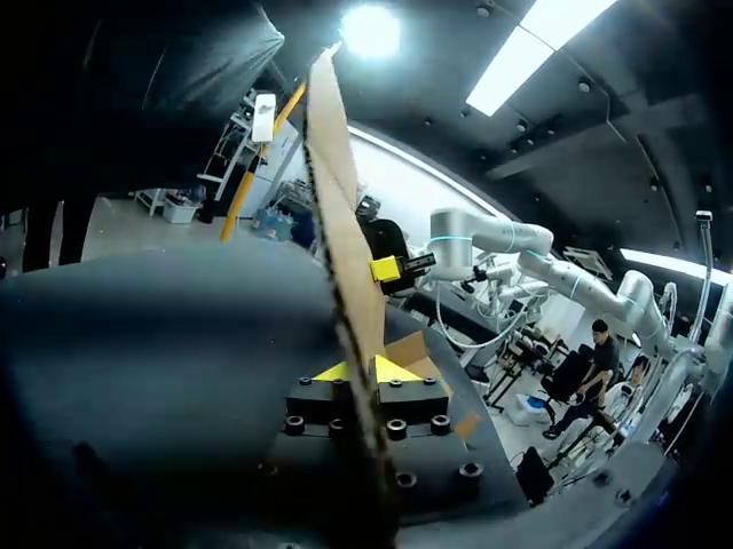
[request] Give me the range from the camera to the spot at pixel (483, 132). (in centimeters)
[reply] 322.1 cm
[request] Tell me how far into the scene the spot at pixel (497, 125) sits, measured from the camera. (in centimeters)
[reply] 283.4 cm
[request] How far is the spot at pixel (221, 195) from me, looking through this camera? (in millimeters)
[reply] 3070 mm
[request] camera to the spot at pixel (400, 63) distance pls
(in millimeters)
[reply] 2457 mm
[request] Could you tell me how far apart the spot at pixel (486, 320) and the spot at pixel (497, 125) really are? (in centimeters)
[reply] 306.4 cm
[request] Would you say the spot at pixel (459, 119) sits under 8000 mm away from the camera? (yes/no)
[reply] yes
